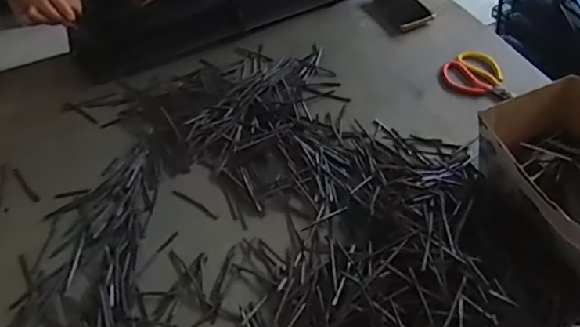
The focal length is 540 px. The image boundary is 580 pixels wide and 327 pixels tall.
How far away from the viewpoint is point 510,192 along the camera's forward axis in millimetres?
692

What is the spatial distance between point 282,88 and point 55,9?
433 millimetres

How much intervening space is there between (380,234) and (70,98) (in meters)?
0.683

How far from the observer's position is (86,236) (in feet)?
2.760

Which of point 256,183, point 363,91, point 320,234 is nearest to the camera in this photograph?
point 320,234

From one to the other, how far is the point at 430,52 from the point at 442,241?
0.474 metres

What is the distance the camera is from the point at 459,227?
2.139 ft

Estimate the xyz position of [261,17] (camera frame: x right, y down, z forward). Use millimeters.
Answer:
(-60, -319, 1182)

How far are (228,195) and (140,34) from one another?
49.4 centimetres

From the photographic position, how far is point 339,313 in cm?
65.3

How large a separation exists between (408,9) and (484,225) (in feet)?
1.899

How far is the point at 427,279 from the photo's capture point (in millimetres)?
629

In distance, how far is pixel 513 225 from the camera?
0.673 m

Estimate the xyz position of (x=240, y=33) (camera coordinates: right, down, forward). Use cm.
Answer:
(-10.6, -28.5, 119.1)

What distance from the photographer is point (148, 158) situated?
3.098 feet

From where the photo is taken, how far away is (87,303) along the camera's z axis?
30.13 inches

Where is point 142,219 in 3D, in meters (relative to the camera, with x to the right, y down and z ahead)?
(-0.211, 0.080, 0.849)

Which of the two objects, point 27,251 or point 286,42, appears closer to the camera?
point 27,251

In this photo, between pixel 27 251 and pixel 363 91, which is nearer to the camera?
pixel 27 251

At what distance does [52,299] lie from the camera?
78.2cm

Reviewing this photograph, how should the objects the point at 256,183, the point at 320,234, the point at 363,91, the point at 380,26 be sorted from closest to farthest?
the point at 320,234
the point at 256,183
the point at 363,91
the point at 380,26

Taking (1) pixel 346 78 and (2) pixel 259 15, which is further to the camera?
(2) pixel 259 15

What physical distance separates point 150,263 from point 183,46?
21.36 inches
